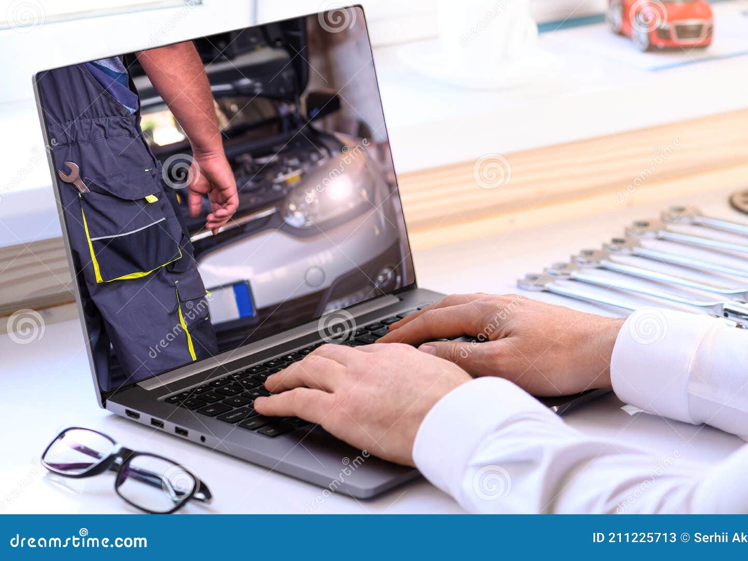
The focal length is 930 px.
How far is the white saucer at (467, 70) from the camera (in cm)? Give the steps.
Edges: (398, 57), (555, 66)
True span ~ 22.5 cm
Span in the image = sqrt((555 - 398)**2 + (66 - 57)**2) = 157 px
Distance = focal length * true span / span in the image = 930 * 22.5 / 157 = 133.3 cm
